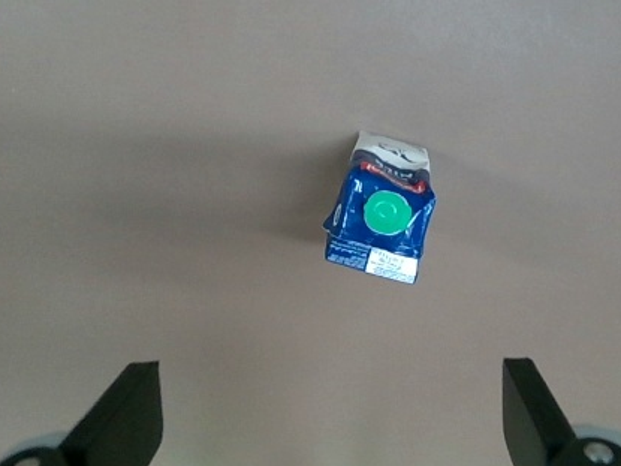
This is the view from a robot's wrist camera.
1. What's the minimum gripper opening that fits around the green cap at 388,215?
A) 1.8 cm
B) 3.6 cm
B
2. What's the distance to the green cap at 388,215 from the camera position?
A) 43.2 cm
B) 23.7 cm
A
